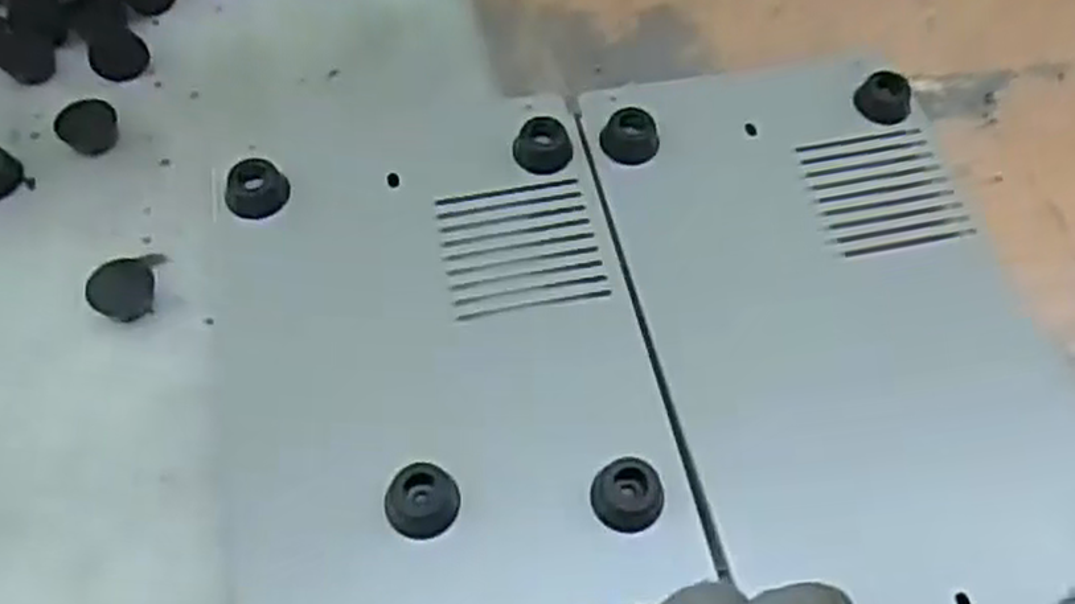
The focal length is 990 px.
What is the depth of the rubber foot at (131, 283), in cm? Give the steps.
Edges: (86, 301), (166, 256)
Physical span ~ 3.6 cm
Span in the image = sqrt((166 - 86)**2 + (301 - 256)**2) = 92 px
Distance = focal length * physical span / span in the image = 990 * 3.6 / 92 = 38.7 cm
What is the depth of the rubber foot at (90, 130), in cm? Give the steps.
Edges: (53, 128), (119, 128)
Physical span ~ 2.8 cm
Span in the image = 119 - 53 = 66 px
Distance = focal length * physical span / span in the image = 990 * 2.8 / 66 = 42.0 cm
